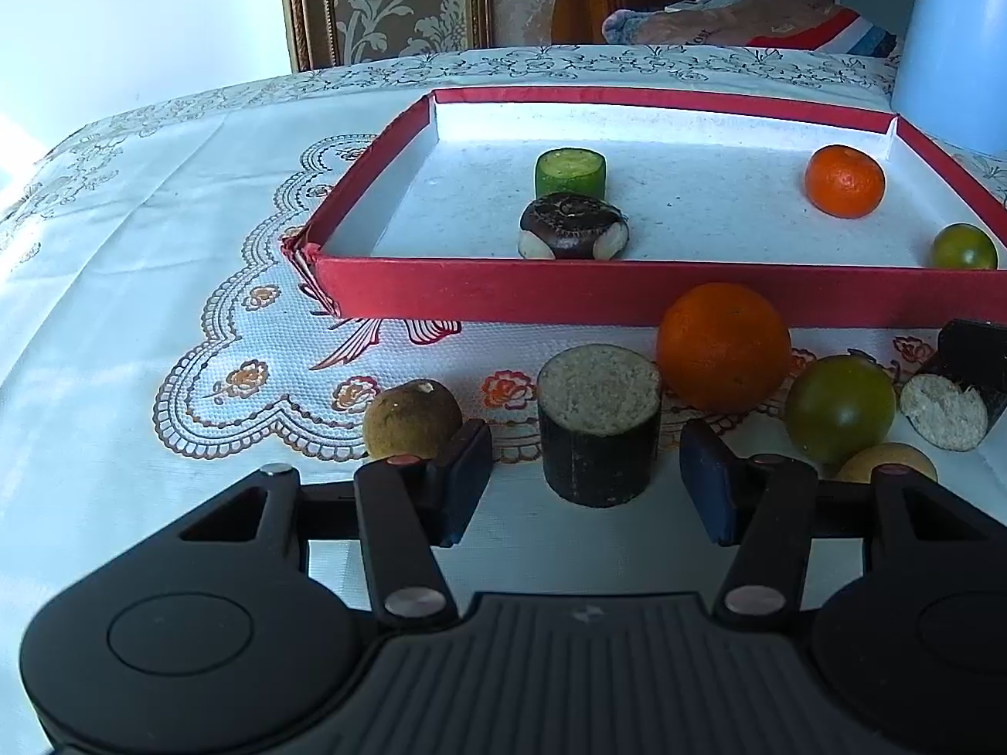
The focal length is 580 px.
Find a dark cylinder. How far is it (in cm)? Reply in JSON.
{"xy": [599, 394], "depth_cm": 14.4}
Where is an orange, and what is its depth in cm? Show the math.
Pixel: (723, 341)
Edges: (656, 348), (790, 348)
Size in pixels = 790 - 656 = 134 px
True size: about 4.2 cm
Depth = focal length * true size / size in pixels = 580 * 4.2 / 134 = 18.2 cm
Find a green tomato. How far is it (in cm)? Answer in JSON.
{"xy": [839, 405], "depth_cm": 15.3}
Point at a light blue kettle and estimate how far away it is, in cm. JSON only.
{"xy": [981, 52], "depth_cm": 37.3}
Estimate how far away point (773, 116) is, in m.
0.348
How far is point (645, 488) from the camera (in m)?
0.159
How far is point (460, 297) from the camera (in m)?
0.203
